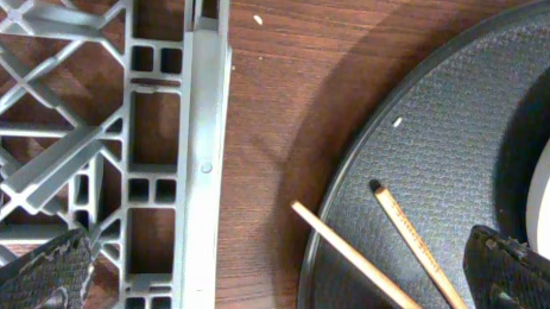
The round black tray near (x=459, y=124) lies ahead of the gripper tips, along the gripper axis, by 14.4 centimetres.
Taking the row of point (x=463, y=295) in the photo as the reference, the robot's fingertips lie above it.
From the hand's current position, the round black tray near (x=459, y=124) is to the right.
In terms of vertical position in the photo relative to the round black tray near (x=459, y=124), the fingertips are further down.
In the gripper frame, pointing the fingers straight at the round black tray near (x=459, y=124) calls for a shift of 11.2 centimetres right and 4.1 centimetres down.
